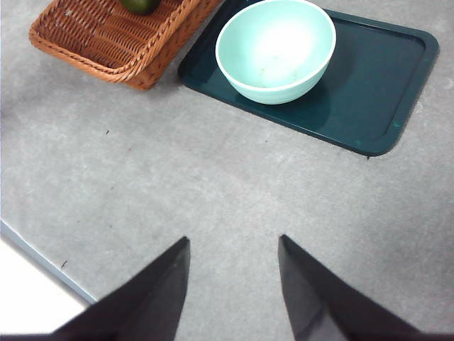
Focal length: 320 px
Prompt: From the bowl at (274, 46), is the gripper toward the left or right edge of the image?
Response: left

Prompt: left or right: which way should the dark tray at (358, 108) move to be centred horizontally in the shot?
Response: left

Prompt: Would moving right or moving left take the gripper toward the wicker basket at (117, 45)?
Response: left

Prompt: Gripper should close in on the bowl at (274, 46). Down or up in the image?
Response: up

